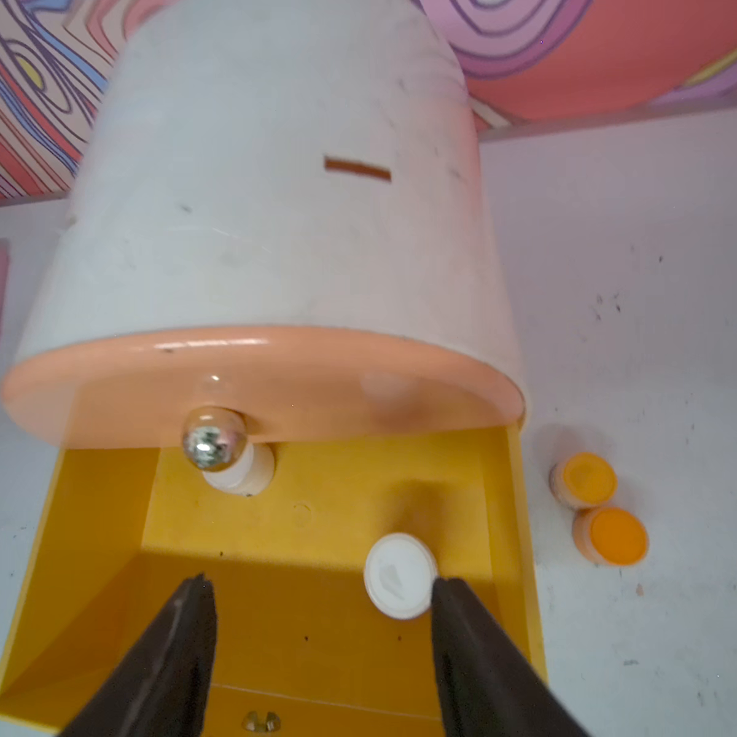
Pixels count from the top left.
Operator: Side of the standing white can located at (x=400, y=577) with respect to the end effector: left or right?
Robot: right
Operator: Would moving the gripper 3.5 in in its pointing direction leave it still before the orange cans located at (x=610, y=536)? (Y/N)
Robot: Y
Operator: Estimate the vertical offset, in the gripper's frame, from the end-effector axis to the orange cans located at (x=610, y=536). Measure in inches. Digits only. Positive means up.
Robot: -4.5
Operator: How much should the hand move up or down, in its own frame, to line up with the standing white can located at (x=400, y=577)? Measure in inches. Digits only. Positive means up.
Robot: -3.3
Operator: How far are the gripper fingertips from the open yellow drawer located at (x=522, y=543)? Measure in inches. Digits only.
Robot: 3.8
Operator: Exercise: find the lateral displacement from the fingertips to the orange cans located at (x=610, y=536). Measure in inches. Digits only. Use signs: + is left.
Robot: -6.8
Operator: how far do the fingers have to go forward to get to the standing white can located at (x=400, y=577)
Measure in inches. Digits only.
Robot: 2.8
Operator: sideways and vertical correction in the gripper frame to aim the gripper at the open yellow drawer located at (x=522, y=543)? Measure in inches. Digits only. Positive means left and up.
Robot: [-2.9, -1.5]
